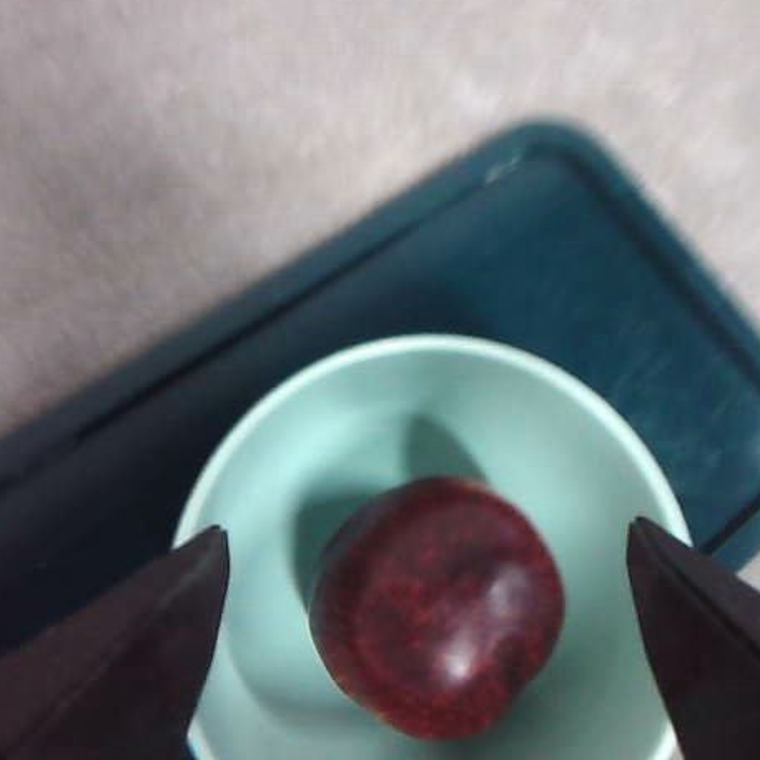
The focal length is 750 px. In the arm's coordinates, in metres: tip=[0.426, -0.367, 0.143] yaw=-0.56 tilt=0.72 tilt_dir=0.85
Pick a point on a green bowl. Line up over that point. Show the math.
Green bowl: pixel (586, 463)
Where the gripper would land: (402, 572)
Offset right in the image ≈ 0.050 m
Offset up in the image ≈ 0.029 m
Image right, in the arm's axes = (cos(yaw), sin(yaw)) = (cos(-0.56), sin(-0.56)) = (0.847, -0.531)
Image up, in the arm's axes = (-sin(yaw), cos(yaw)) = (0.531, 0.847)
Move = offset right * image right + offset up * image up = 0.050 * (0.847, -0.531) + 0.029 * (0.531, 0.847) = (0.058, -0.002) m
Goal = tip + move = (0.426, -0.367) + (0.058, -0.002) = (0.484, -0.369) m
Distance to move = sqrt(0.058^2 + (-0.002)^2) = 0.058 m
Lined up before the move (within 0.02 m)? 0.058 >= 0.02, so no
